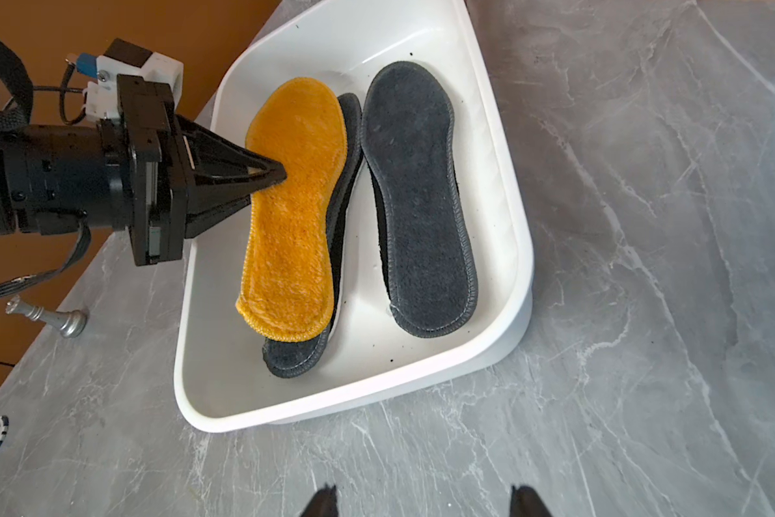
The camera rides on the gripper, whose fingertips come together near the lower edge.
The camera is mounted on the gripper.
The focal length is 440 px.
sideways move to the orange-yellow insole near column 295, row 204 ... Left by 3.8 inches
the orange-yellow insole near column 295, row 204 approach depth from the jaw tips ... 9.7 inches
